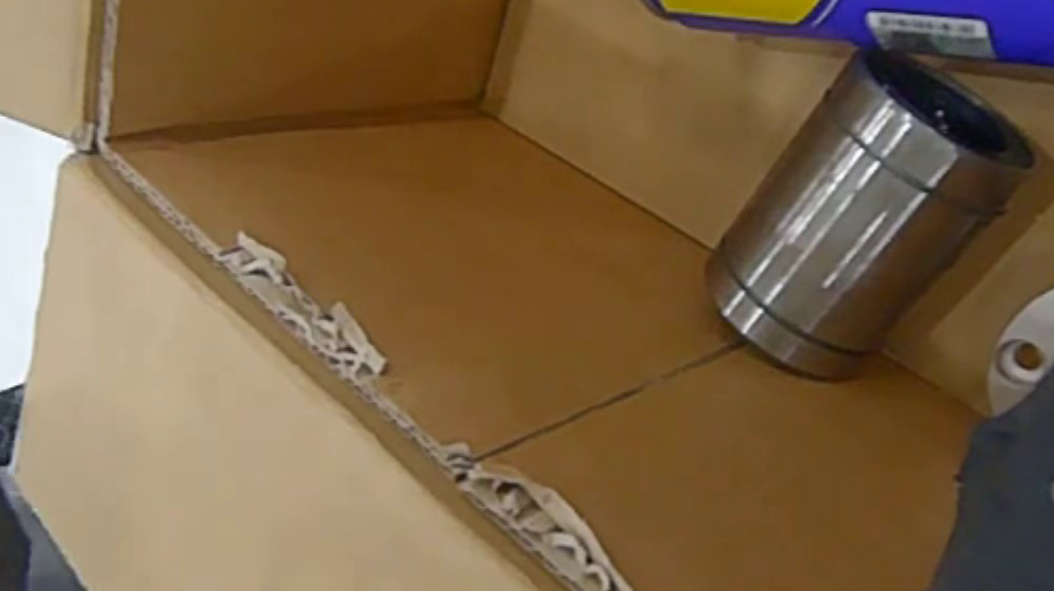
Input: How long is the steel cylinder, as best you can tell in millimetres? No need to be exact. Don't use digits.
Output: eighty-three millimetres
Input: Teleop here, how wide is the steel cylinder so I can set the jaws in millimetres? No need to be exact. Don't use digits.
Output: forty-eight millimetres
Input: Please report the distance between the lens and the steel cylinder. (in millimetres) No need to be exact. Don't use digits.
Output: two hundred forty-two millimetres
